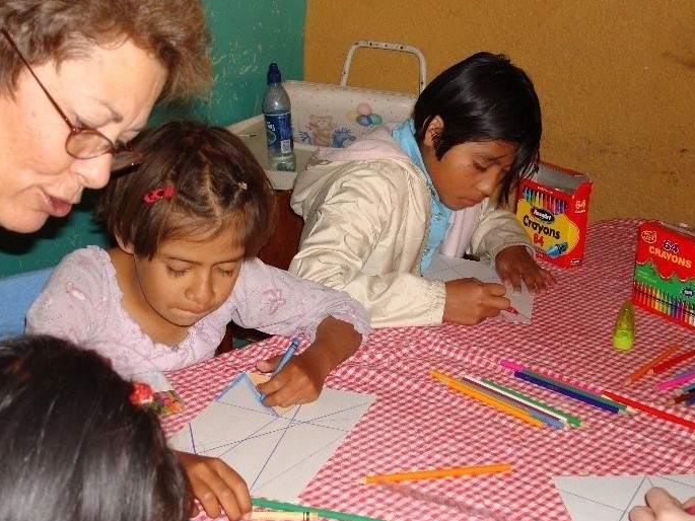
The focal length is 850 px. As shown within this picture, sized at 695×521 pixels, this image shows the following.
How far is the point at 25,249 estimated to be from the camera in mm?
2145

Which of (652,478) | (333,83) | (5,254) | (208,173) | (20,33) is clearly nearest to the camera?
(20,33)

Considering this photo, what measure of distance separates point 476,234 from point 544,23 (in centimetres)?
103

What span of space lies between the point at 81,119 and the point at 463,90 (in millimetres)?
1076

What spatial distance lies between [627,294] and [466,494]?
2.68 ft

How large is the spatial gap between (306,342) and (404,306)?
200 millimetres

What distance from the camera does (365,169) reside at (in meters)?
1.89

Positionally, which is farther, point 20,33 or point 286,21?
point 286,21

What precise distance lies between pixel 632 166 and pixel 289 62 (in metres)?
1.28

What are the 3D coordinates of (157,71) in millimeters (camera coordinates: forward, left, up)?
(1074, 239, 238)

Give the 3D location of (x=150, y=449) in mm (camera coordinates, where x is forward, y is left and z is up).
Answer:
(744, 171, -164)

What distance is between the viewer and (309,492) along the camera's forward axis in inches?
43.4

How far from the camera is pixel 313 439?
4.00ft

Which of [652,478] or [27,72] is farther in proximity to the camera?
[652,478]

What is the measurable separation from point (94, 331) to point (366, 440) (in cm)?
54

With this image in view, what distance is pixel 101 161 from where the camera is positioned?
107 centimetres

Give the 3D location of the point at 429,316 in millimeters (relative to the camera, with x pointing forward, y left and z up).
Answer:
(1596, -153, -105)

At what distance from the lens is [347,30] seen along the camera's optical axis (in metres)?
3.14

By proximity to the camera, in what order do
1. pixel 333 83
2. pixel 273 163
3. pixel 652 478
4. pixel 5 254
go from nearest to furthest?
pixel 652 478, pixel 5 254, pixel 273 163, pixel 333 83

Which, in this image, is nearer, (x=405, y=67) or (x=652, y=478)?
(x=652, y=478)

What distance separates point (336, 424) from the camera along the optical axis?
4.13 feet

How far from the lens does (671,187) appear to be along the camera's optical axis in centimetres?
290

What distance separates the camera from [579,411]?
1.33 metres
